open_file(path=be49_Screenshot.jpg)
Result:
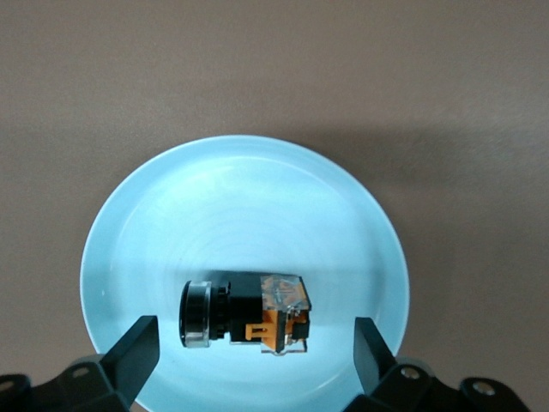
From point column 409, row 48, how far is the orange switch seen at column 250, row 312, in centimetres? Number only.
16.2
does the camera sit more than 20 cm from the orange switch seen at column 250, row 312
No.
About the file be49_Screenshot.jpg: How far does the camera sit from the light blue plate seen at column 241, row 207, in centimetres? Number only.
19.0
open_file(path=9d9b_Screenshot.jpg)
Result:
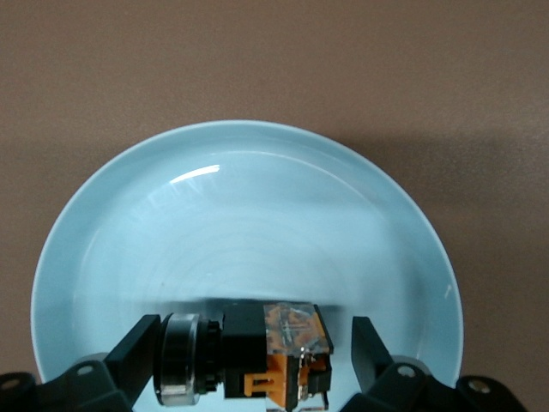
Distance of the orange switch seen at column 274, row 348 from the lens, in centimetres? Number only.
12.5
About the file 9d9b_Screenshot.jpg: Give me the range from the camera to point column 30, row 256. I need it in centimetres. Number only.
16.2
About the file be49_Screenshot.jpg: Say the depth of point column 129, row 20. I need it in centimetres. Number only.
17.8
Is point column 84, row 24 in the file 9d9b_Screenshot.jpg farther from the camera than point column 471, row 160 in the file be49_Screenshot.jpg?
No.
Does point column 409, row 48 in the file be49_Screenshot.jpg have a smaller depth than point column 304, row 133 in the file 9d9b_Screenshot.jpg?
No.
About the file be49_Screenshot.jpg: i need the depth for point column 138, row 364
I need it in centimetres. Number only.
12.9
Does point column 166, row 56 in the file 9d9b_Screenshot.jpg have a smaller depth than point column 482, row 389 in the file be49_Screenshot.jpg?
No.
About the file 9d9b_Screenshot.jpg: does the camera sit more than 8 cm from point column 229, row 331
Yes.
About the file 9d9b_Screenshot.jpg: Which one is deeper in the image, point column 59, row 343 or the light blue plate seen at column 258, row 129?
point column 59, row 343
